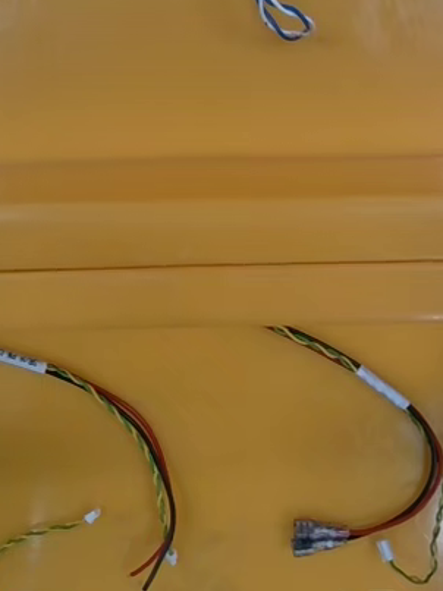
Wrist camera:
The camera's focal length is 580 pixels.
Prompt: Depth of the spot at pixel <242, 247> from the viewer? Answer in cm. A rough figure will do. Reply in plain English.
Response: Relative to the camera, the spot at pixel <242, 247> sits at a depth of 13 cm.

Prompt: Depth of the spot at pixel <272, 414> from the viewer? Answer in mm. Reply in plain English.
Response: Measured from the camera, the spot at pixel <272, 414> is 215 mm away.

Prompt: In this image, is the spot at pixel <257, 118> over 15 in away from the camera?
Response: no

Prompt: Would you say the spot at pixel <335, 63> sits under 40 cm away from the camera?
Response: yes

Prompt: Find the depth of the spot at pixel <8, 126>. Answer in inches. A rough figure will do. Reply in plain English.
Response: The estimated depth of the spot at pixel <8, 126> from the camera is 7 in.

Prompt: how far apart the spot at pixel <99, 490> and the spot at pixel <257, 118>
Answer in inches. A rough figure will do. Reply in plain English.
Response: The spot at pixel <257, 118> lies at a distance from the spot at pixel <99, 490> of about 6 in.

